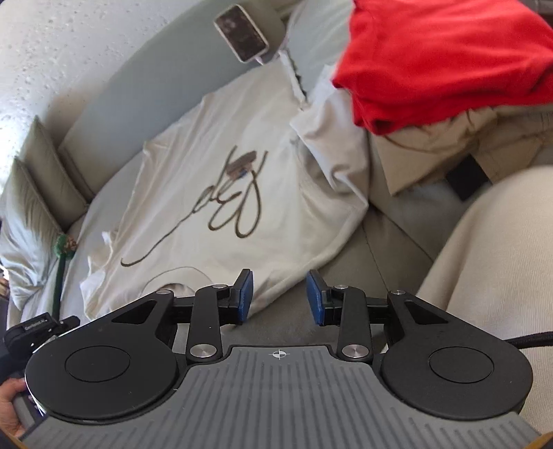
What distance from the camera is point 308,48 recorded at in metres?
0.391

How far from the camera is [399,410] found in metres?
0.036

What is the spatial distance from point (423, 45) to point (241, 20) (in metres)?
0.543

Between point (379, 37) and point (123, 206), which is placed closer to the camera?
point (379, 37)

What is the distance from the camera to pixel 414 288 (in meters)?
0.171

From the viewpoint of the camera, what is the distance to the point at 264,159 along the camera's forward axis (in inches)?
12.09

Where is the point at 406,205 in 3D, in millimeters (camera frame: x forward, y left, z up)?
(195, -103, 11)

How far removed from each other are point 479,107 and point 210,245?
10.50 inches

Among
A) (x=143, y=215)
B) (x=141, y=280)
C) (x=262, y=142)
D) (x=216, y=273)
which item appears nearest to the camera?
(x=216, y=273)

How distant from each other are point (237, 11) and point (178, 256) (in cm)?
59.0

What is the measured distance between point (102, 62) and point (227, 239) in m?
0.858

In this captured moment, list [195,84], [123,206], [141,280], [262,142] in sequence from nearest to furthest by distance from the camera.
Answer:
[141,280] < [262,142] < [123,206] < [195,84]

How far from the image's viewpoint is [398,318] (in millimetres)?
71

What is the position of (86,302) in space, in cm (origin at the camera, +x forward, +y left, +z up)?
(33.4, 34.1, -14.6)

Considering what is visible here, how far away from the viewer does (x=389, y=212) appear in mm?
204

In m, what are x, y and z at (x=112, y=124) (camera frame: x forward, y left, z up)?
(0.659, 0.552, 0.306)

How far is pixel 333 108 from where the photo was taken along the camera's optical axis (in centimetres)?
25.4

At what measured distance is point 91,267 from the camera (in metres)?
0.413

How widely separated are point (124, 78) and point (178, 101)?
215mm

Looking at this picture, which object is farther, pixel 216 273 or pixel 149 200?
pixel 149 200

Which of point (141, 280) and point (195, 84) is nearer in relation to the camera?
point (141, 280)

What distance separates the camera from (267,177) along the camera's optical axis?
28.0cm

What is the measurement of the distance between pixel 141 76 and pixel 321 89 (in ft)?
1.977
